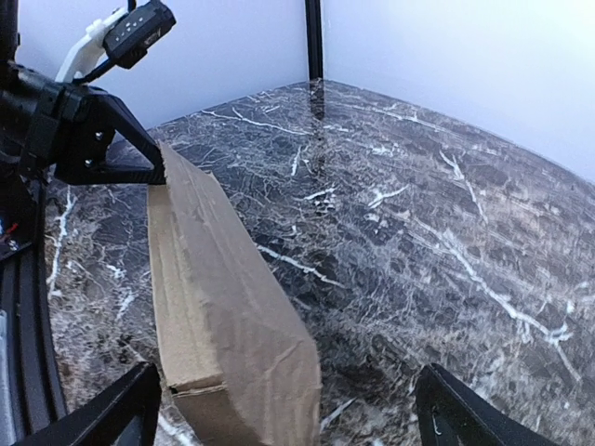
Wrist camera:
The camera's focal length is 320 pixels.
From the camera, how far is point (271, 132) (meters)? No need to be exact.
0.51 m or so.
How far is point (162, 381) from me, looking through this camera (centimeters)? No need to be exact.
It's roughly 20 cm from the lens.
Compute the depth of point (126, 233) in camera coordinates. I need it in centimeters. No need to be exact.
33 cm.
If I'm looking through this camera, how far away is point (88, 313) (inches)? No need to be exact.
Roughly 10 in.
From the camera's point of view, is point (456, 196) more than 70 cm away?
No.
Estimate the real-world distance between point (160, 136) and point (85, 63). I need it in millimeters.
That's roughly 398 mm.
